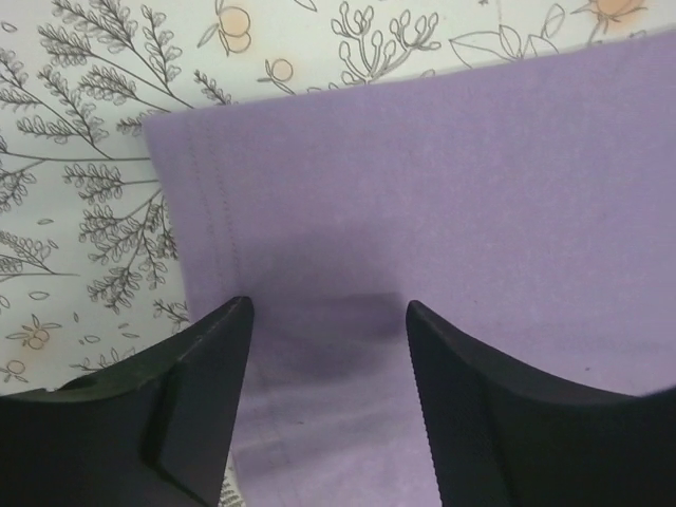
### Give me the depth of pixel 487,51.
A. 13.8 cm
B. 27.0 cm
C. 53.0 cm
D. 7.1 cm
A

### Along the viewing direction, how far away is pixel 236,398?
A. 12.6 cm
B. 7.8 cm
A

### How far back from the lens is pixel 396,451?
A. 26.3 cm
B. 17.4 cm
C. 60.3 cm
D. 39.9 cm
B

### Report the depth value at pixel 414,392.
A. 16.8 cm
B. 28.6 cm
A

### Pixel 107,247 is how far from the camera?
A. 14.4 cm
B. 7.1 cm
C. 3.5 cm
A

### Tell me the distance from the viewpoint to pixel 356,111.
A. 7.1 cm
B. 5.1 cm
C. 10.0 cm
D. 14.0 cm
D

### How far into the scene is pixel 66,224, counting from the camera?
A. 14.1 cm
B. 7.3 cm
A

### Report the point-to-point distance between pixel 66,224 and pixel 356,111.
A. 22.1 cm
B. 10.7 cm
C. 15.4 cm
B

